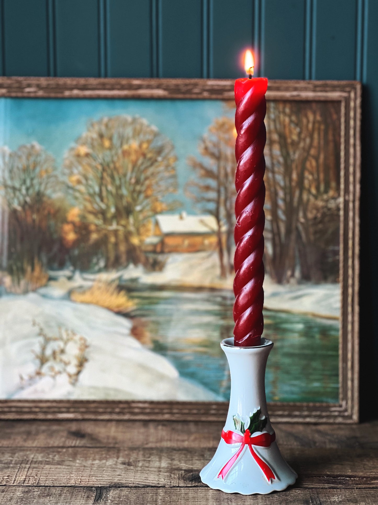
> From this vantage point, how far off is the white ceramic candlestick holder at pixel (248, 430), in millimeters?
Approx. 533 millimeters.
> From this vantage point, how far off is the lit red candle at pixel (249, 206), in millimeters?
Approx. 527 millimeters.
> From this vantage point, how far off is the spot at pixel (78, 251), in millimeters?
Approx. 686 millimeters.
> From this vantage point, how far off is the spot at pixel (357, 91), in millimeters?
Approx. 673 millimeters.
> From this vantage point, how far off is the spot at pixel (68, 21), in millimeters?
Approx. 694 millimeters.
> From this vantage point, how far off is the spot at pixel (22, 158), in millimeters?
Approx. 686 millimeters.
